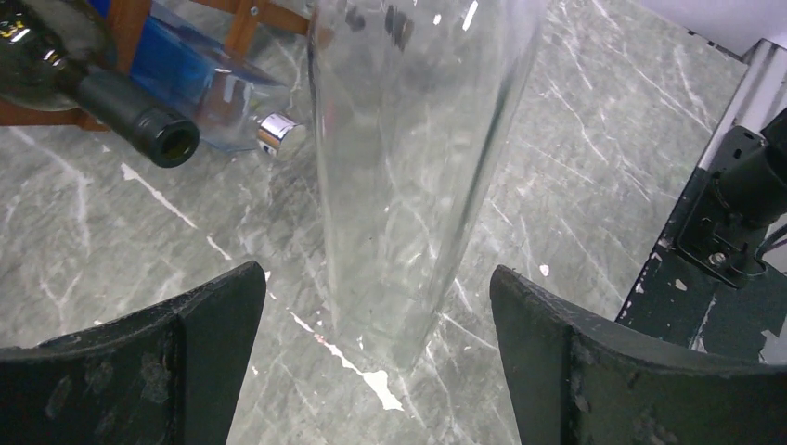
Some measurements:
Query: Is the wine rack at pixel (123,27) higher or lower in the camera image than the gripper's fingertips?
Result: higher
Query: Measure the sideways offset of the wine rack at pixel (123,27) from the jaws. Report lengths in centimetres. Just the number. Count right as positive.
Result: -17.2
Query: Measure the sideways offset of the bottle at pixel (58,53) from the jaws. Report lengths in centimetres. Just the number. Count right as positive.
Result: -17.3
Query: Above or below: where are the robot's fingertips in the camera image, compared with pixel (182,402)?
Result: above
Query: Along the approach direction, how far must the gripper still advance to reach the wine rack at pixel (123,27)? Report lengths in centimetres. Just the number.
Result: 18.3
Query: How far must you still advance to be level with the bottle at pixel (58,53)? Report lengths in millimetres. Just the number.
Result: 122
